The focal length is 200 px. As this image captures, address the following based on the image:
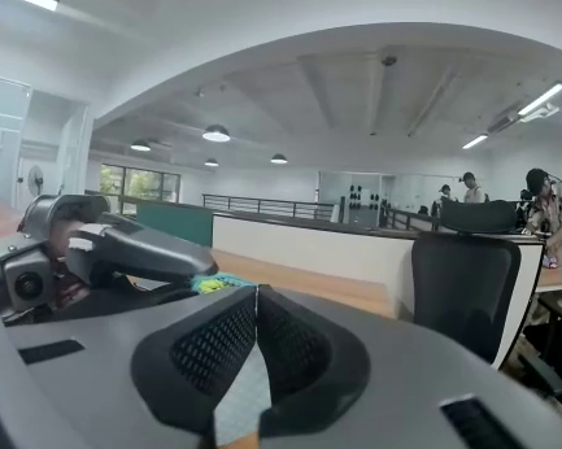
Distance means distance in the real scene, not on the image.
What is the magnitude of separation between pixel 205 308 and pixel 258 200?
20.574 ft

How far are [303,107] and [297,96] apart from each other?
444 millimetres

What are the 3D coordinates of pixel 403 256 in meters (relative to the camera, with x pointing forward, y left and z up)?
(0.812, -0.535, -0.152)

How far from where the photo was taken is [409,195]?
529.8 centimetres

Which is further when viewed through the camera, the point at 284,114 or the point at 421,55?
the point at 284,114

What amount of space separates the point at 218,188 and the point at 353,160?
4.44 metres

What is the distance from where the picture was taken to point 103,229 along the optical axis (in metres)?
0.11

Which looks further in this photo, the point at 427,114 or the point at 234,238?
the point at 427,114

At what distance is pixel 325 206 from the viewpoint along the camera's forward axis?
6.03 meters

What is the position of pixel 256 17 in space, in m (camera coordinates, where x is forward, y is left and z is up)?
(0.958, 0.143, 1.529)

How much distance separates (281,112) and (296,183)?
2245 millimetres

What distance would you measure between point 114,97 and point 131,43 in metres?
0.80

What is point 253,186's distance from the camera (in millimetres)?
6205

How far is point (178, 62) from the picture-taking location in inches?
50.11

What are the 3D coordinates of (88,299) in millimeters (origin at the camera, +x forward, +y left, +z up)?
(106, 140, -64)

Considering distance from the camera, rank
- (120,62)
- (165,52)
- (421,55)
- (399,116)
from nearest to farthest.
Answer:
(165,52) < (120,62) < (421,55) < (399,116)

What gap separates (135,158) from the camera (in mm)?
4790

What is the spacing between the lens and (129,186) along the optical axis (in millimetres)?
4780

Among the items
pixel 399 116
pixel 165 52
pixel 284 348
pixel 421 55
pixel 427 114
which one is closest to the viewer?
pixel 284 348

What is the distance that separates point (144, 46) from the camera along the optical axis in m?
1.43

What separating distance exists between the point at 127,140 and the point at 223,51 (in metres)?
4.96

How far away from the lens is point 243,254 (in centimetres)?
110.5
